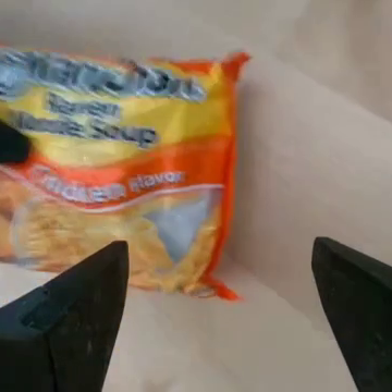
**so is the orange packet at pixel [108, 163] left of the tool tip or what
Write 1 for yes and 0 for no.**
1

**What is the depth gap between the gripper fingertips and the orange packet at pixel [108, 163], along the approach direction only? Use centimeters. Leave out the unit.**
4.9

